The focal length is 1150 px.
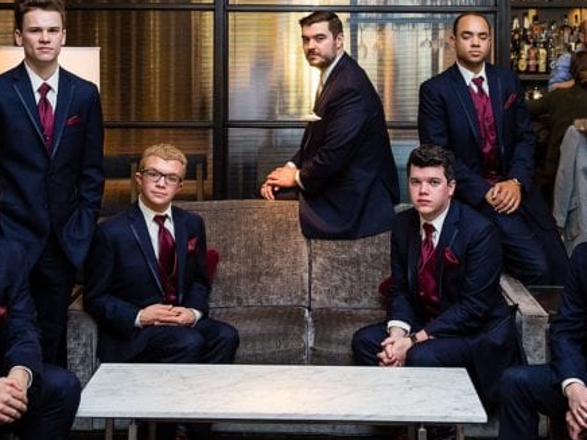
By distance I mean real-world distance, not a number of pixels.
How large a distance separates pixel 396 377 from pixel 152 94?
3589 millimetres

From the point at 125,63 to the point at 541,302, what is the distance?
10.6 ft

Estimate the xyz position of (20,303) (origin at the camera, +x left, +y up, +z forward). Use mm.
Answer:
(743, -226, 3163)

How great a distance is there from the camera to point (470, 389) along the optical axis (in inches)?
125

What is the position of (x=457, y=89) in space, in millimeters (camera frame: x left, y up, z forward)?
(-620, 495, 4343)

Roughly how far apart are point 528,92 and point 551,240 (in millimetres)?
3535

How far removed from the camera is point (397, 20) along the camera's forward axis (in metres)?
6.49

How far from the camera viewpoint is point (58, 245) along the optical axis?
3.82 metres

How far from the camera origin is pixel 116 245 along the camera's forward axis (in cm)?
384

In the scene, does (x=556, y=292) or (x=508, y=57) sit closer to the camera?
(x=556, y=292)

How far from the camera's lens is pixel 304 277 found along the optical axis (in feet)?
14.7

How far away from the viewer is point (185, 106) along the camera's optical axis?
21.5 ft

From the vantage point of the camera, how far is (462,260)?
3.72m

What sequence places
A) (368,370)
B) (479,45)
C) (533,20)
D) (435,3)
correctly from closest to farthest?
(368,370), (479,45), (435,3), (533,20)

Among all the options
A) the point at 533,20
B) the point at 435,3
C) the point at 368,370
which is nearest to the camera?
the point at 368,370

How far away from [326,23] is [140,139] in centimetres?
253

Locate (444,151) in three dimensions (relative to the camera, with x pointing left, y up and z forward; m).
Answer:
(-0.49, 0.22, 3.75)

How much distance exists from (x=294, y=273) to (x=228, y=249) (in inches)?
10.8

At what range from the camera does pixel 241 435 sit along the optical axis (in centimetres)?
391

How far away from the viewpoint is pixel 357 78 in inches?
170

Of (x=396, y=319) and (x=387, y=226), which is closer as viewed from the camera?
(x=396, y=319)

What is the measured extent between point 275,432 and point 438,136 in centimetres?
128

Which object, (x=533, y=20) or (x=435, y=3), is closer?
(x=435, y=3)
